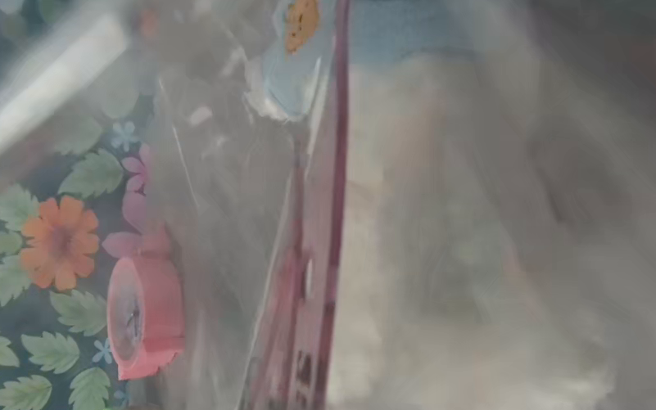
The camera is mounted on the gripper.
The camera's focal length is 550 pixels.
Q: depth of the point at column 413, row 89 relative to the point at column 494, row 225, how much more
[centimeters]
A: 2.8 cm
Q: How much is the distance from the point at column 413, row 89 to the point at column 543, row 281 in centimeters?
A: 7.9 cm
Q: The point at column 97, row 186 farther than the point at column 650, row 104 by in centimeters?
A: 26.8 cm
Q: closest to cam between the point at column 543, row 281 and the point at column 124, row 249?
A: The point at column 543, row 281
